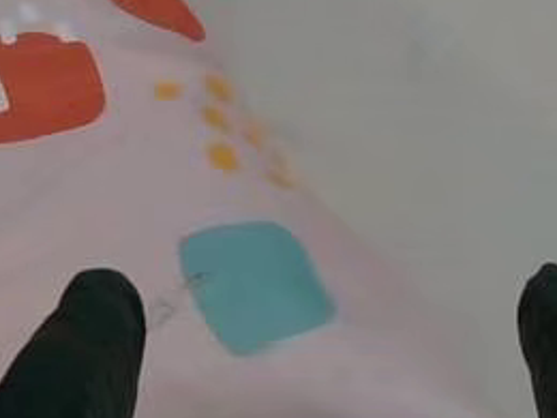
Give an estimate of the distance between the spot at (300, 121) and the spot at (279, 103). (Unit: centimeters) Answer in JSON.
Answer: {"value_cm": 1.9}
Can you tell how far the spot at (358, 108) is from the camera in centimeters? Answer in JSON.
Answer: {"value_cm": 49.0}
Which has more distance from the camera: the spot at (534, 294) or the spot at (273, 200)? Answer in JSON.
Answer: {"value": "spot at (273, 200)"}
the depth at the spot at (9, 193) in centimeters? Answer in JSON.
Answer: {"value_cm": 30.0}
From the camera, how far is the spot at (279, 103) in centimeters? Answer in JSON.
Answer: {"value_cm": 50.0}
How far is the spot at (534, 294) located from the spot at (9, 193) in centimeters? Answer in JSON.
Answer: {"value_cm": 23.0}
How far into the scene is the spot at (540, 54), counting from the camera in centimeters? Answer in JSON.
Answer: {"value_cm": 49.8}
